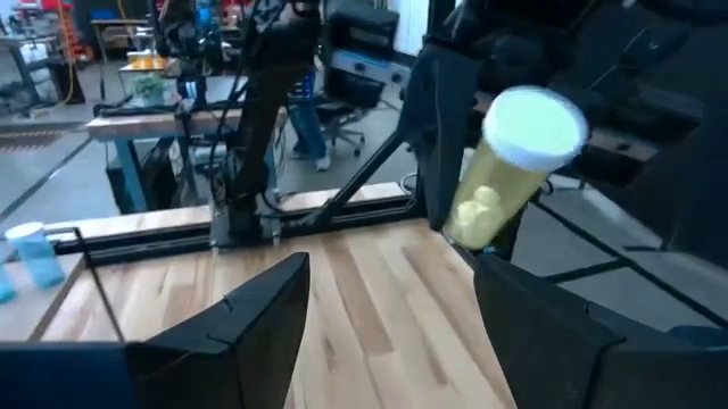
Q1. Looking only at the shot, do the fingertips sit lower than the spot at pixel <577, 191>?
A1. Yes.

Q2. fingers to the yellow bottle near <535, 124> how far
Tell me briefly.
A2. Approximately 0.061 m.

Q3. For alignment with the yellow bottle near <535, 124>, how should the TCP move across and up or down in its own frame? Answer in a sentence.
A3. The gripper should go 0.041 m to the right and 0.041 m up.

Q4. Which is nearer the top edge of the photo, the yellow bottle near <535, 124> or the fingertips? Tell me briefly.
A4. The yellow bottle near <535, 124> is nearer the top of the photo than the fingertips.

